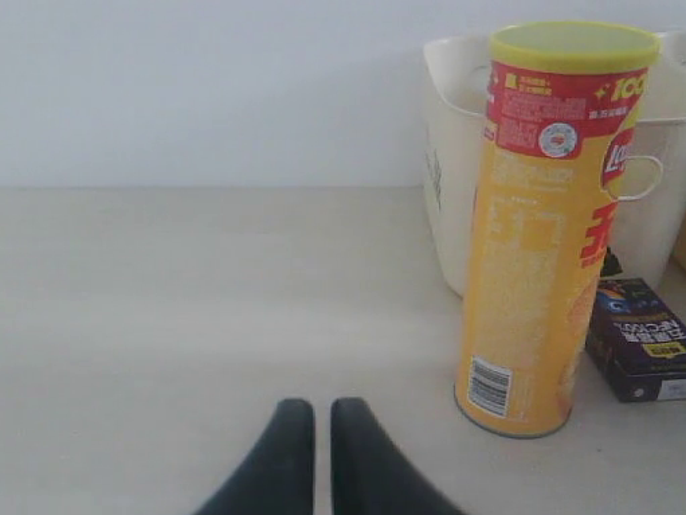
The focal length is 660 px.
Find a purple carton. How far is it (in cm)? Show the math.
Position in the image: (651, 359)
Endpoints: (607, 380), (674, 316)
Span in the image = √((674 - 607)² + (380 - 316)²) = 93 px
Actual span ≈ 5.7 cm
Depth = focal length × actual span / span in the image = 660 × 5.7 / 93 = 40.5 cm
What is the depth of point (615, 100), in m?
0.27
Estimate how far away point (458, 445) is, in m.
0.36
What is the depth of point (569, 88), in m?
0.27
